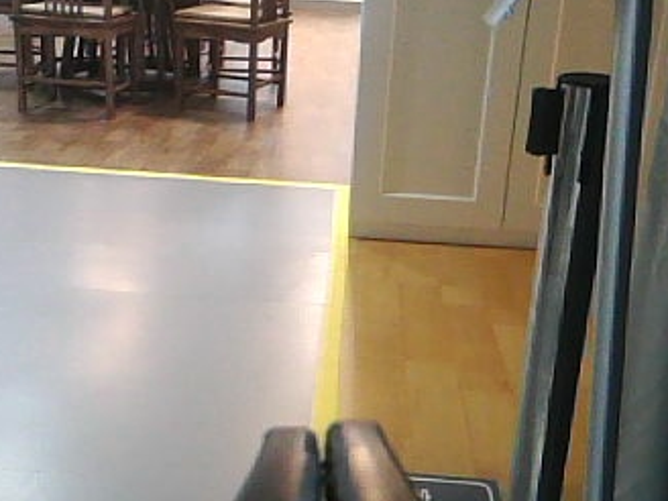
Not the pixel distance, the real one: how far is the grey floor near (1, 359) from point (269, 353)? Round it. 0.6 m.
Not the pixel distance, the real one: how far is point (363, 308) from point (422, 241)? Round it. 0.6 m.
Not the pixel distance, the real one: how far is point (434, 33) from point (115, 341)? Round it. 1.3 m.
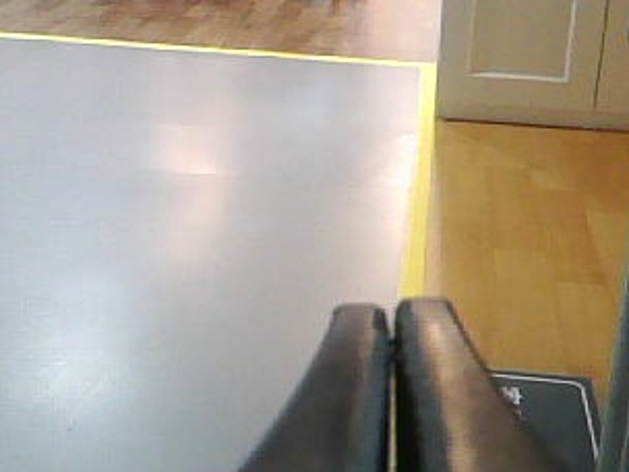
Not the pixel distance, the real one: how far is point (346, 203) from the glossy floor near (63, 274)? Round it. 0.7 m.
Not the pixel distance, the real one: how far is point (236, 158) from point (454, 295)? Round it. 0.8 m.
Not the pixel distance, the real one: how far is point (176, 154) from point (257, 270)? Round it. 0.7 m.
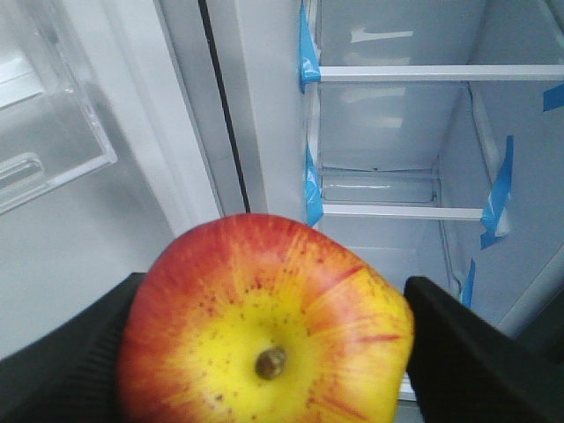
Not the pixel distance, the real one: how far is the open fridge near (397, 122) from point (417, 189)? Round it. 0.2 m.
Not the pixel distance, the real one: how far is point (450, 27) from point (193, 328)? Round it. 0.9 m.
Not the pixel distance, the real one: how far is the apple near (269, 326) from point (470, 196)? Round it. 0.8 m.
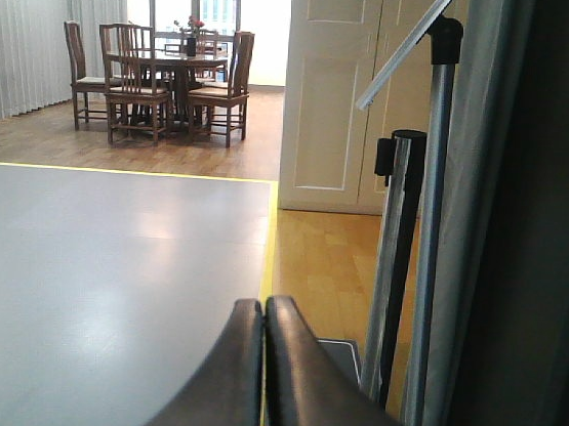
Not the pixel distance, the real one: how far is the grey floor near (100, 284) from point (299, 237)? Round it. 1.1 m.
Not the pixel distance, the real one: how far is point (275, 414) from point (509, 176)? Round it. 1.0 m.
Not the pixel distance, the real one: how far is point (38, 292) from point (285, 249)? Round it. 1.1 m.
